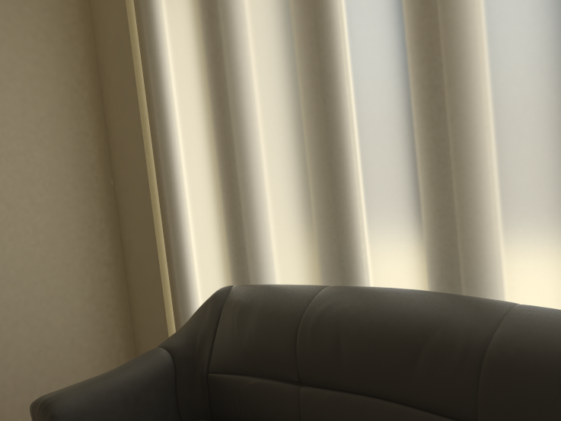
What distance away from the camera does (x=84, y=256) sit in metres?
3.70

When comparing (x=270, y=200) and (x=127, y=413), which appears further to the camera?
(x=270, y=200)

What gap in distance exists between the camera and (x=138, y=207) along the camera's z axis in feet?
12.1

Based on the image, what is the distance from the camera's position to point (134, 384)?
2603mm

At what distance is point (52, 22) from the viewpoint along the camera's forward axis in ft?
11.7

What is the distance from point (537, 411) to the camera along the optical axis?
5.67 ft

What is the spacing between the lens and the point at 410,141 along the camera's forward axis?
2373 mm

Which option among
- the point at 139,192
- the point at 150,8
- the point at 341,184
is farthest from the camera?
the point at 139,192

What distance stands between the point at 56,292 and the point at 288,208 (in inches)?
58.1

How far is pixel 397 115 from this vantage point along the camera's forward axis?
7.85 feet

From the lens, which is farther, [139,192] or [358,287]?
[139,192]

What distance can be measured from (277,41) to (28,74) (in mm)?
1465

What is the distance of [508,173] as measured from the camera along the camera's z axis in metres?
2.13

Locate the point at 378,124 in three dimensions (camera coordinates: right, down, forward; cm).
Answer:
(36, -32, 246)

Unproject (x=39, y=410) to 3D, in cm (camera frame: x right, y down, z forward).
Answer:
(-85, 70, 242)

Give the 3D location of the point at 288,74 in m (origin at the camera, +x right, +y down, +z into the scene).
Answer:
(0.03, -0.55, 2.73)

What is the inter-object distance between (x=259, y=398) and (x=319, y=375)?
1.04ft

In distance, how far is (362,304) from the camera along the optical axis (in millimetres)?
2243

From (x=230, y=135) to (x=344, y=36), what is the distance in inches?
30.4

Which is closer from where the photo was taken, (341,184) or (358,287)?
(358,287)

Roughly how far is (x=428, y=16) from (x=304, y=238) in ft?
3.40

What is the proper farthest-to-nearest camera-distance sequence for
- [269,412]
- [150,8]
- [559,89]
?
[150,8] → [269,412] → [559,89]
